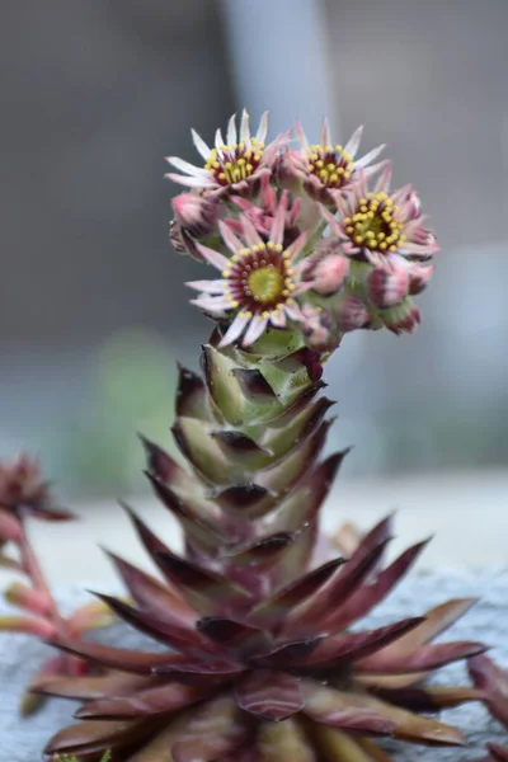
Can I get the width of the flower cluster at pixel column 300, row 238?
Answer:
5.4 cm.
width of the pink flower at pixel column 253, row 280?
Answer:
2.1 cm.
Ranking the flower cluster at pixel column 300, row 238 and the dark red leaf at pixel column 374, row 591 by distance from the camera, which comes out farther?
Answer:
The dark red leaf.
